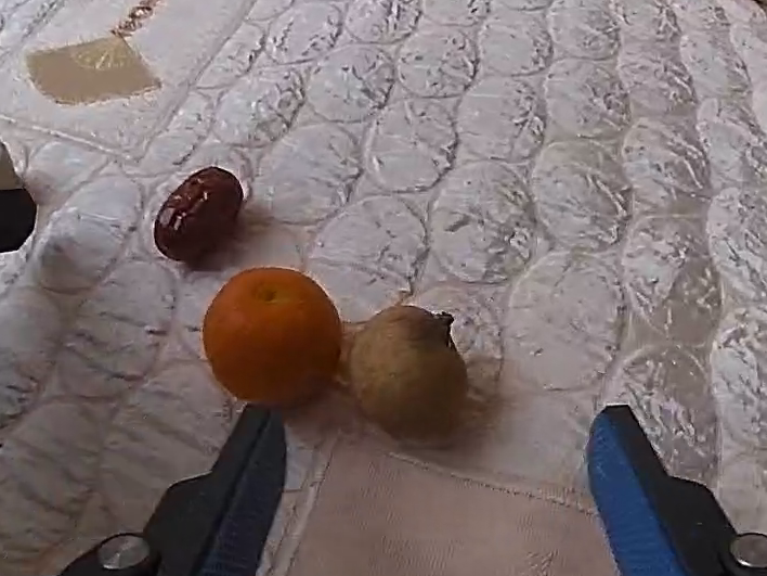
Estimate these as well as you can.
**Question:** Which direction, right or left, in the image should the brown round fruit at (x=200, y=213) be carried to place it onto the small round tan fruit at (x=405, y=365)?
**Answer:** Right.

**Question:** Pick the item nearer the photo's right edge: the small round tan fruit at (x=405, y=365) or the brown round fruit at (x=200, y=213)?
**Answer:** The small round tan fruit.

